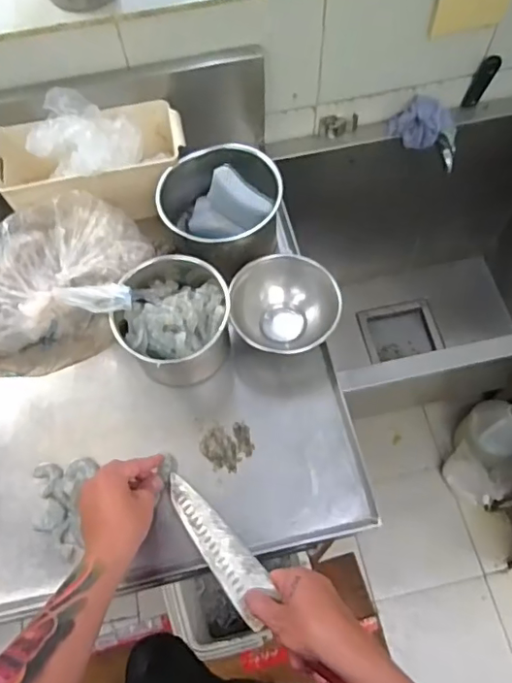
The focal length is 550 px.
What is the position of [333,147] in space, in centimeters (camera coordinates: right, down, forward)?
(14.3, -35.8, 102.9)

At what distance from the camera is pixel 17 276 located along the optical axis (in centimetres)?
75.4

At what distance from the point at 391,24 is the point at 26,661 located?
92.8cm

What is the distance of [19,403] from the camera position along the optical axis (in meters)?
0.782

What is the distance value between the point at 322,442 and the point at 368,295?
2.479 ft

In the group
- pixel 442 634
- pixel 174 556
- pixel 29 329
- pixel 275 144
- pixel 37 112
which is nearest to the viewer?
pixel 174 556

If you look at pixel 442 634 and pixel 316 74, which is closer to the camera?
pixel 316 74

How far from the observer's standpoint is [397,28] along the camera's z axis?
0.845 metres

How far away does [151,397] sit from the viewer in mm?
781

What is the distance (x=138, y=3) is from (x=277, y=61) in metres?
0.221

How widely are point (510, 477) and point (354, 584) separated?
0.505 m

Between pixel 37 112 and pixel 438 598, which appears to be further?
pixel 438 598

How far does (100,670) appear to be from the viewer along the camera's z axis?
126.2cm

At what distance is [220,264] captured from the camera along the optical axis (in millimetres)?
786

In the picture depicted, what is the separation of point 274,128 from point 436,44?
28.7 cm

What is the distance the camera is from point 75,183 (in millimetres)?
799

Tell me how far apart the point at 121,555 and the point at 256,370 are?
0.321 m

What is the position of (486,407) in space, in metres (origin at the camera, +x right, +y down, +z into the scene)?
(0.583, 0.170, 1.380)

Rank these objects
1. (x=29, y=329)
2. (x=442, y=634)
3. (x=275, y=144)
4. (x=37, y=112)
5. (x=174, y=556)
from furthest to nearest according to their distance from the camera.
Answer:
(x=442, y=634) → (x=275, y=144) → (x=37, y=112) → (x=29, y=329) → (x=174, y=556)

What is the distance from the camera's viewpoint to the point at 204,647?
1024mm

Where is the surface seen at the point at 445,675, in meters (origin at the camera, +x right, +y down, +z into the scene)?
(0.467, 0.824, 1.318)

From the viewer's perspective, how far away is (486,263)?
1.373m

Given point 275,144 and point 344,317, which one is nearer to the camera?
point 275,144
